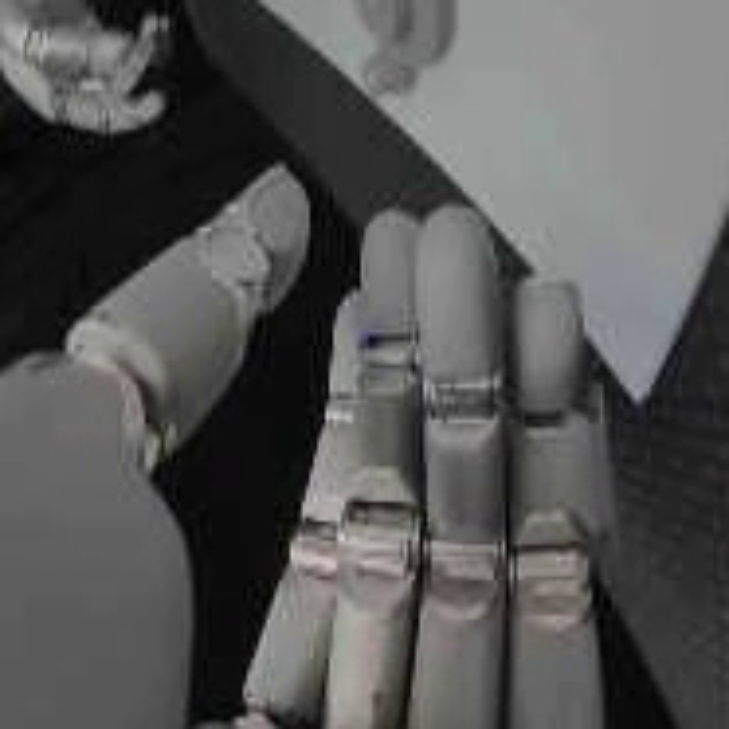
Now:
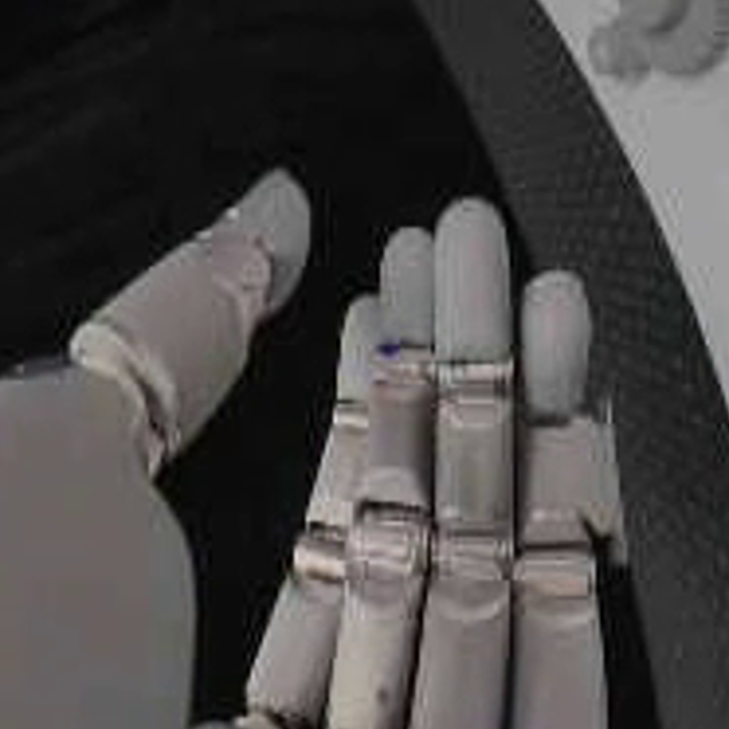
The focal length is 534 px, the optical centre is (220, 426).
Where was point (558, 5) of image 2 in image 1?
[341, 58]
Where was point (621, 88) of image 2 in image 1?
[398, 97]
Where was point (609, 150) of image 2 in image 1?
[413, 156]
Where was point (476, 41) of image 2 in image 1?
[310, 125]
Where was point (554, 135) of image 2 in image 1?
[379, 170]
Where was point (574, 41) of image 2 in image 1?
[364, 82]
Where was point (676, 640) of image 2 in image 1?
[607, 551]
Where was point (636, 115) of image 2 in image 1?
[416, 112]
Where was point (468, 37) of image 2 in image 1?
[305, 125]
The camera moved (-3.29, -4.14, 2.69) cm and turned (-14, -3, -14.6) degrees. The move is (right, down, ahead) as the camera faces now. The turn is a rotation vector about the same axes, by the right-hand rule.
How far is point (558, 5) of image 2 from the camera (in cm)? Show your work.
In image 1: (341, 58)
Lens distortion: too large to triangulate
Estimated depth: about 21.0 cm
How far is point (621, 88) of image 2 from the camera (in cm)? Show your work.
In image 1: (398, 97)
Lens distortion: too large to triangulate
Estimated depth: about 17.6 cm
